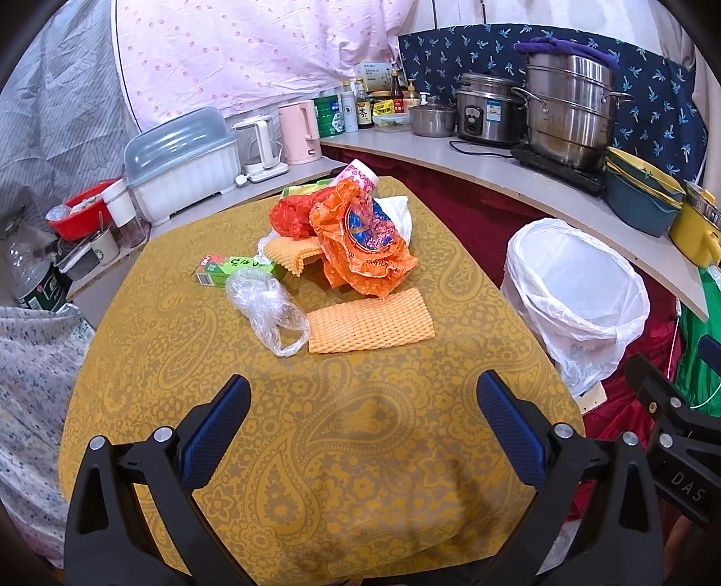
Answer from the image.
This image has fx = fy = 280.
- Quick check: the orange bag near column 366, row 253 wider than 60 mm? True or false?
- true
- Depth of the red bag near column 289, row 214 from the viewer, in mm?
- 368 mm
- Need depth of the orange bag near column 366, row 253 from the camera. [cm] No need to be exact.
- 29 cm
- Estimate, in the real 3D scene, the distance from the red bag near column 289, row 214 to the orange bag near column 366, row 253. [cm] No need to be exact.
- 15 cm
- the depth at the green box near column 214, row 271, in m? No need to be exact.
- 0.38 m
